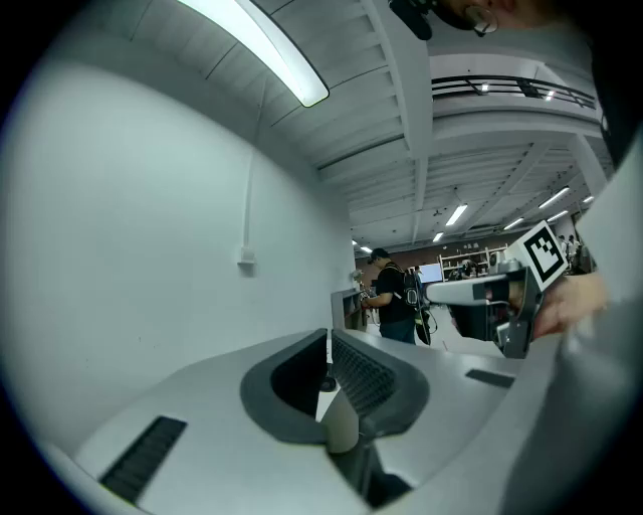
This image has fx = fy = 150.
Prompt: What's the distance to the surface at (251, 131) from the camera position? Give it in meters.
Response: 0.913m.

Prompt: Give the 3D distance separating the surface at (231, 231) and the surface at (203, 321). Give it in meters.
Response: 0.479m.

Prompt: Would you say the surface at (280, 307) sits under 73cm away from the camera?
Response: No.

